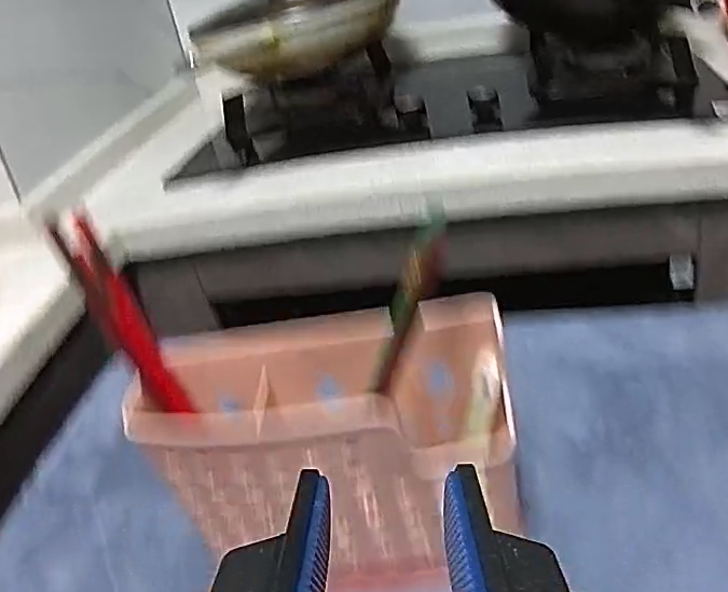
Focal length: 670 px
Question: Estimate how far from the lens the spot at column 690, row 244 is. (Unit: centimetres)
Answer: 67.8 centimetres.

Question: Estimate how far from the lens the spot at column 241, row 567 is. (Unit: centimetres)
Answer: 9.1 centimetres.

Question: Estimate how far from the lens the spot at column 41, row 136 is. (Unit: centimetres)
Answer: 85.1 centimetres.

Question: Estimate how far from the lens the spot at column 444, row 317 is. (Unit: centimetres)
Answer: 33.4 centimetres.

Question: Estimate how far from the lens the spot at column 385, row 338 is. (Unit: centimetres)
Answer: 33.9 centimetres.

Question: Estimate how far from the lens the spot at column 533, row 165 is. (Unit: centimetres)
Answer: 67.1 centimetres.

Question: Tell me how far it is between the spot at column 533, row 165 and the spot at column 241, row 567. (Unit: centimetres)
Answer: 63.6 centimetres.

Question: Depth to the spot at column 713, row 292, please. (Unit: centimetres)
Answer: 70.4 centimetres.

